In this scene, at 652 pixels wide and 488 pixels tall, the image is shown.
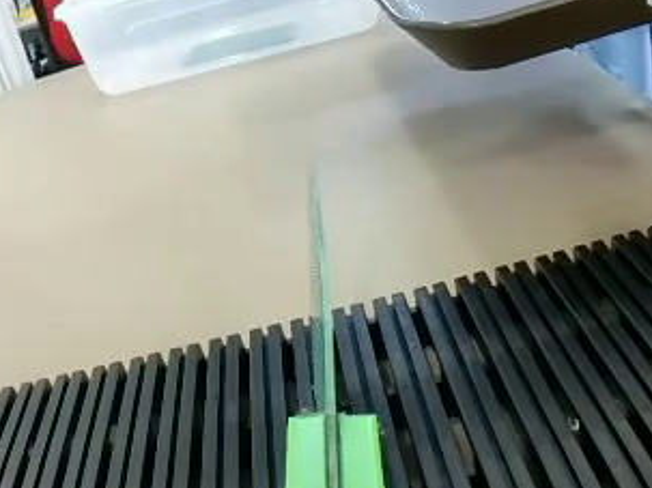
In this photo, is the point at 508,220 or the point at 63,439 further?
the point at 508,220

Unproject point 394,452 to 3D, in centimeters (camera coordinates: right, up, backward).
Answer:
(2.0, -6.0, -21.9)

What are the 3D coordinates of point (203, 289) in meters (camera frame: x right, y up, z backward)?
(-0.059, -0.022, -0.372)

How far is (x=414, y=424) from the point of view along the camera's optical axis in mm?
226

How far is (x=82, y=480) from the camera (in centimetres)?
23.2

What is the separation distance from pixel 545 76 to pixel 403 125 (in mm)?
119

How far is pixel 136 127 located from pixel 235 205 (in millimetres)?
236

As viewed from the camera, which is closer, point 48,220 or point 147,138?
point 48,220

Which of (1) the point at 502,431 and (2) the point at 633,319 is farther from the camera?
(2) the point at 633,319

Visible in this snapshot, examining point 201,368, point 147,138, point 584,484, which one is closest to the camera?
point 584,484

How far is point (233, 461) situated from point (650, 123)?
12.78 inches

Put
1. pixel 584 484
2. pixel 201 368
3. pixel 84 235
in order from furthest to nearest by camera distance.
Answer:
pixel 84 235, pixel 201 368, pixel 584 484

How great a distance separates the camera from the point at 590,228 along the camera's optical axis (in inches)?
13.33

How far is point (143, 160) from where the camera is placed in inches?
22.24

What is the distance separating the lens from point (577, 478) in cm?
19.4

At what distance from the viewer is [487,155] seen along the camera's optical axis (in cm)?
43.4

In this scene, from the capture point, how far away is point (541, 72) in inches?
21.35

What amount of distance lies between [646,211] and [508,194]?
0.074 meters

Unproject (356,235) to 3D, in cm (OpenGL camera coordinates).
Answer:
(1.5, 0.4, -38.4)

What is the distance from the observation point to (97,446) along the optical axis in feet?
0.810

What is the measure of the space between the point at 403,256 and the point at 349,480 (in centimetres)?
23.4

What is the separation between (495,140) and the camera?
453 millimetres

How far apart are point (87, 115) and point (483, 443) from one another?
60.4 centimetres
